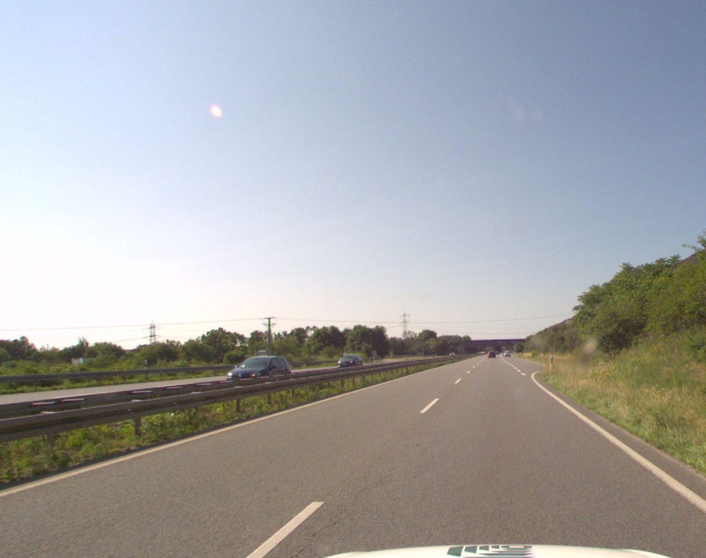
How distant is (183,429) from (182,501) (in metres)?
5.87

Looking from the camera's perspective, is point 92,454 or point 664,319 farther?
point 664,319

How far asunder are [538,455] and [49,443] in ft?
27.7

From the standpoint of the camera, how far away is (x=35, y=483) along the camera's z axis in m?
7.20

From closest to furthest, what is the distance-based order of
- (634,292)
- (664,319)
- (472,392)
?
1. (472,392)
2. (664,319)
3. (634,292)

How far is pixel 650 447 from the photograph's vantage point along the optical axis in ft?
22.3

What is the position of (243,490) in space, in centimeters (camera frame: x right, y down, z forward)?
(-118, 238, 613)

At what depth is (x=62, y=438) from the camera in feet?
35.6

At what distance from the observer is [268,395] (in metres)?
17.5

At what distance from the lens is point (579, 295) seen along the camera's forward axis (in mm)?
42625

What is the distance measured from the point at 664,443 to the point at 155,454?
786cm

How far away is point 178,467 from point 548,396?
39.9 feet

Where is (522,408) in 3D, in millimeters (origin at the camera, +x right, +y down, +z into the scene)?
(4415, 3304, 12646)

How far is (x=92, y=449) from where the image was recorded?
31.0 feet

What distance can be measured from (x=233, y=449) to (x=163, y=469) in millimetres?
1307

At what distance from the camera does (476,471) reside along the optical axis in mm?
6164

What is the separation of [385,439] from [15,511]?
5029 millimetres

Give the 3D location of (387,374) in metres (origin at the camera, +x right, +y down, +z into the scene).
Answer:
(2.44, 6.14, 33.98)

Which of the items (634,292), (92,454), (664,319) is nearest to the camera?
(92,454)

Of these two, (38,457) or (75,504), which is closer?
(75,504)

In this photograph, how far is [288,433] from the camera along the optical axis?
407 inches

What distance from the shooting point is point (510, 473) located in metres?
5.87

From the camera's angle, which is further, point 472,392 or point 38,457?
point 472,392
